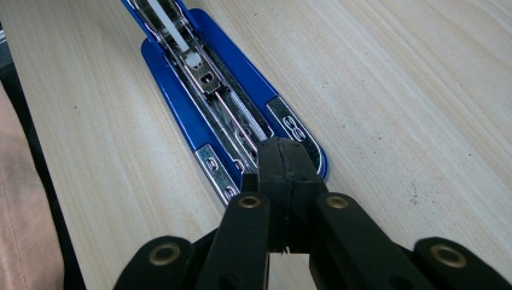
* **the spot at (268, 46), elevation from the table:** 0 centimeters.
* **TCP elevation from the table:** 3 centimeters.
